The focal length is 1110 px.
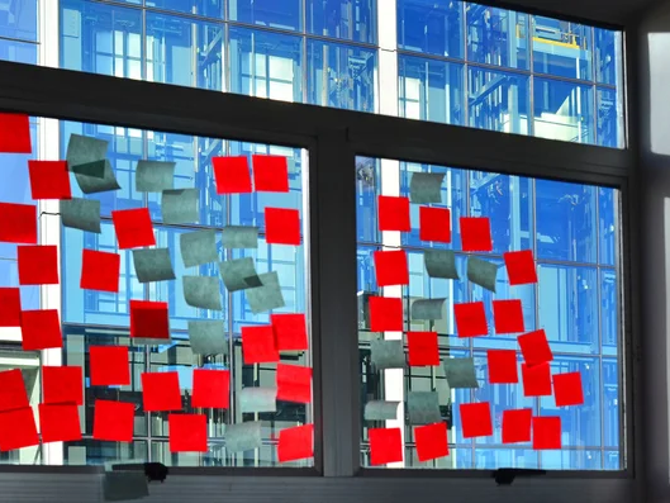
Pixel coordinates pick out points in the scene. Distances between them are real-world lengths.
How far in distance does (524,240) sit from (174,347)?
1039mm

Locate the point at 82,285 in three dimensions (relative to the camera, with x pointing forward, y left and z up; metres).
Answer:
(2.49, 0.57, -0.08)

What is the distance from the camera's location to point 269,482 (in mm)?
2601

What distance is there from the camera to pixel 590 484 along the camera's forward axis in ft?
9.79

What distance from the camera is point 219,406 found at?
2594 millimetres

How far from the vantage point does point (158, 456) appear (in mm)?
2529

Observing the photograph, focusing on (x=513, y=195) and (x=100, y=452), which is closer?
(x=100, y=452)

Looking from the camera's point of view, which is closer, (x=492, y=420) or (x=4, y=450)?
(x=4, y=450)

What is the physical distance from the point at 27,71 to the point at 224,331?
75 cm

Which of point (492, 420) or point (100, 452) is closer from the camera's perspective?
point (100, 452)

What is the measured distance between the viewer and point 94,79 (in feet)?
8.40

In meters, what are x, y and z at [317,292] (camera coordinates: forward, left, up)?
(2.74, 0.04, -0.10)

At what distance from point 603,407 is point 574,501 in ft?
0.95

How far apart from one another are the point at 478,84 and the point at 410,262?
1.82 feet

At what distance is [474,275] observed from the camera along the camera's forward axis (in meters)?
2.93

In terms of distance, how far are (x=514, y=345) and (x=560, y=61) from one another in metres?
0.83

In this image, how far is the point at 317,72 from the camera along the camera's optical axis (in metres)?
2.85

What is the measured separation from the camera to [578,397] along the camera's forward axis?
3.03 metres

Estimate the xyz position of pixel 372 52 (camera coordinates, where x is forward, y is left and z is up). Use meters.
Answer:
(2.91, -0.10, 0.52)

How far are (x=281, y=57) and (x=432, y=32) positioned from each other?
17.7 inches

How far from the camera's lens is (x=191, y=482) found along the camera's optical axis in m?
2.52
